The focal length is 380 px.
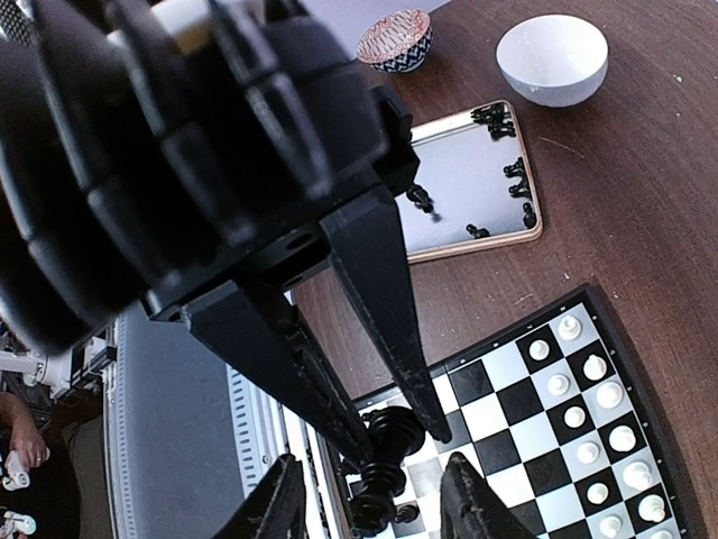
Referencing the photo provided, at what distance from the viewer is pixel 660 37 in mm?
306

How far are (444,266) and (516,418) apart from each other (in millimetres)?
161

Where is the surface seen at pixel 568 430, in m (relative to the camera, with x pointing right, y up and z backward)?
(0.154, -0.124, -0.243)

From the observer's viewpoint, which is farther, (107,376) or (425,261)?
(107,376)

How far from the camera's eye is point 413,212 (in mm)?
407

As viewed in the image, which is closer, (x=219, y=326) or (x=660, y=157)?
(x=219, y=326)

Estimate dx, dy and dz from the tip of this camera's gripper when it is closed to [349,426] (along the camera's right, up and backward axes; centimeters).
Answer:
(-0.6, 0.9, -1.1)

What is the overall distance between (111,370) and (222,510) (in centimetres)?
46.3

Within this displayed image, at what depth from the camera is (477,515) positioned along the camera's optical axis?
0.061 m

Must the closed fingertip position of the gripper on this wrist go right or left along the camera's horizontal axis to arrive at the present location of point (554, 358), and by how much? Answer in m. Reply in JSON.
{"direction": "right", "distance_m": 0.147}

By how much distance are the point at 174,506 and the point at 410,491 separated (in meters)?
0.398

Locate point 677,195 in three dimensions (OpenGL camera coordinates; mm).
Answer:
(283, 64, -261)

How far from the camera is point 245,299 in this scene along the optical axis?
0.090 metres

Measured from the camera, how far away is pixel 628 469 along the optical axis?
0.668 ft

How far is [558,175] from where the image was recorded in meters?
0.333

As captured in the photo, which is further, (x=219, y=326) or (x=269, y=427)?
(x=269, y=427)

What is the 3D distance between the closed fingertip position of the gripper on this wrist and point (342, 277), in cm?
5.3

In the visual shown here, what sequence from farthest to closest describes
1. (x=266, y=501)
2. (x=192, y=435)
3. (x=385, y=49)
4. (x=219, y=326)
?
(x=385, y=49) → (x=192, y=435) → (x=219, y=326) → (x=266, y=501)

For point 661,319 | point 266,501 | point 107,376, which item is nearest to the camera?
point 266,501

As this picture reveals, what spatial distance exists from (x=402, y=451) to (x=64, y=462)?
1.054m

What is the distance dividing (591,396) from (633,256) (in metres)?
0.126

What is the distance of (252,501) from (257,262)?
0.059 m

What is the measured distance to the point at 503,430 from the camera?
0.886ft

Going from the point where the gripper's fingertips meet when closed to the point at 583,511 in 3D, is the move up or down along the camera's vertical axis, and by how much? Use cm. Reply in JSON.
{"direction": "down", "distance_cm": 12.8}

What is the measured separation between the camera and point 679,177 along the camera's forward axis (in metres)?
0.264

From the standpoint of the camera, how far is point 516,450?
258 millimetres

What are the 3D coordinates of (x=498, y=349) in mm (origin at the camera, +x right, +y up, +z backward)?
(110, -68, -296)
